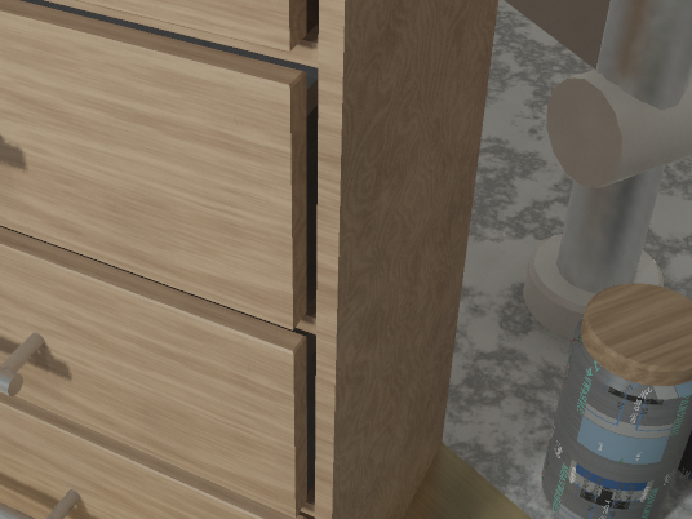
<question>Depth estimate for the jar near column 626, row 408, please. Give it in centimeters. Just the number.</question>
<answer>57.6</answer>
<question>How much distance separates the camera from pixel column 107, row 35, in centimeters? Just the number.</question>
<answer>36.7</answer>
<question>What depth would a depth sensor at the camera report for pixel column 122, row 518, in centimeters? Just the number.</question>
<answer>57.4</answer>
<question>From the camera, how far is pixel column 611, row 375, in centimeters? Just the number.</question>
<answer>57.4</answer>
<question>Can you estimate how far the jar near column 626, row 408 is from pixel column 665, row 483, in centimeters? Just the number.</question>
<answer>7.9</answer>
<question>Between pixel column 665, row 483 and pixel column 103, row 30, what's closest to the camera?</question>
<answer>pixel column 103, row 30</answer>
